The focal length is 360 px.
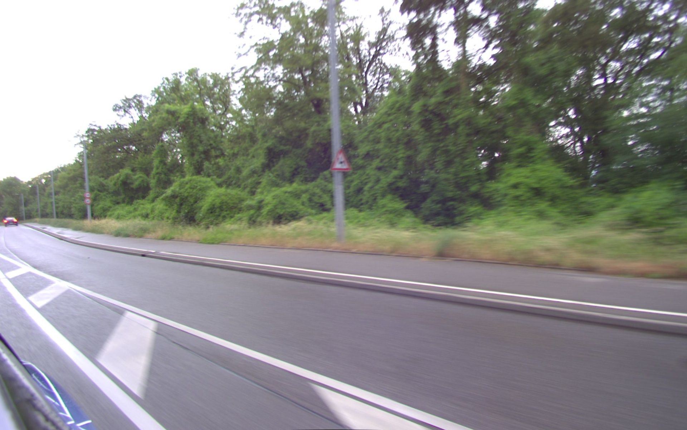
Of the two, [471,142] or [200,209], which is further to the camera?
[200,209]

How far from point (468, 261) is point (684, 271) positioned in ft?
12.4

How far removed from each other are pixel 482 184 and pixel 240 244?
427 inches

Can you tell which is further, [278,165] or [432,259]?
[278,165]

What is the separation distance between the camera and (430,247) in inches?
380

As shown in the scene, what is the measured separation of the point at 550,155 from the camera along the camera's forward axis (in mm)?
14638

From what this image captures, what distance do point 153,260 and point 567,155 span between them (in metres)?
18.9

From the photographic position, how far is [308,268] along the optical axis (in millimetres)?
9158

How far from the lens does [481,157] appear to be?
16.0m

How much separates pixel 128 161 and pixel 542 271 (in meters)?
58.7

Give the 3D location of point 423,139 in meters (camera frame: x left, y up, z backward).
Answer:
(-4.31, 3.61, -17.95)

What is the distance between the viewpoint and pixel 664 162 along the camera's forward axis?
1134 cm

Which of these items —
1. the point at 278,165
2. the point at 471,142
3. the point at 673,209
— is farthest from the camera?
the point at 278,165

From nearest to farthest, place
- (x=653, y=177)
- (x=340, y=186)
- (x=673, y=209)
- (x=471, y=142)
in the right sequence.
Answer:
(x=673, y=209) < (x=653, y=177) < (x=471, y=142) < (x=340, y=186)

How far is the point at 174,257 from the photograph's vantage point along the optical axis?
12.7 metres

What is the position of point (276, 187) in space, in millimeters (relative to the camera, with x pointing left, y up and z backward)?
(3805, 1567, -22126)

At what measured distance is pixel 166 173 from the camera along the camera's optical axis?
42.3m

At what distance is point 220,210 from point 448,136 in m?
12.8

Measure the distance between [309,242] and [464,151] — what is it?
8723mm

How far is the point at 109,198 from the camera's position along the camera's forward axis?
4620cm

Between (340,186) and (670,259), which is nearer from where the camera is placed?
(670,259)

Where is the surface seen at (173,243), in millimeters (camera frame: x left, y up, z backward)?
(8145, -1439, -17640)

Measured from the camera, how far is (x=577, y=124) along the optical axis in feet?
57.6
